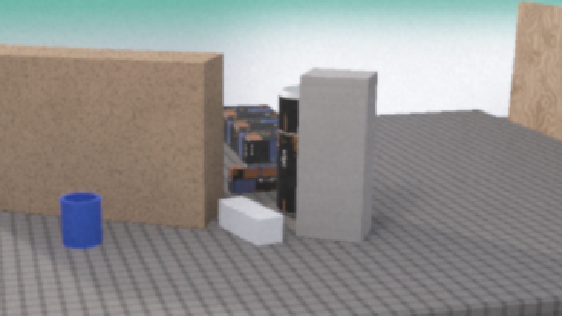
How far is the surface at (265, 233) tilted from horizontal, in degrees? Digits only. 90
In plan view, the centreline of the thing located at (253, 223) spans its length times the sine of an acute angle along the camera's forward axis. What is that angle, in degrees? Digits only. 57
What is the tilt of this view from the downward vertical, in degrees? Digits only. 76
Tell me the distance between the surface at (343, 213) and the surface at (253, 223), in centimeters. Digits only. 8.1
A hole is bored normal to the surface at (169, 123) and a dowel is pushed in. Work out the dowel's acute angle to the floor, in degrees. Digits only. 0
